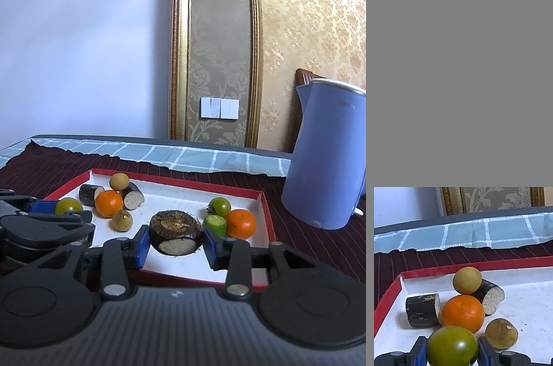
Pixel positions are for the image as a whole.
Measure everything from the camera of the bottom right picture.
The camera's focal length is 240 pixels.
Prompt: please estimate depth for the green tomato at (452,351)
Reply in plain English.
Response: 13.4 cm or so.

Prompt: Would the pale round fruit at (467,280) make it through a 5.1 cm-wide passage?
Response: yes

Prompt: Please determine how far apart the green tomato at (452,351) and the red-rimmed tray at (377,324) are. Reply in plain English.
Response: Straight line: 13.4 cm.

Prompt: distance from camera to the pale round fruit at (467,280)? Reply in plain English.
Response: I'd estimate 24.6 cm.

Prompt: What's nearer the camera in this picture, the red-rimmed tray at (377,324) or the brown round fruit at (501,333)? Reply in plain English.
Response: Closer: the brown round fruit

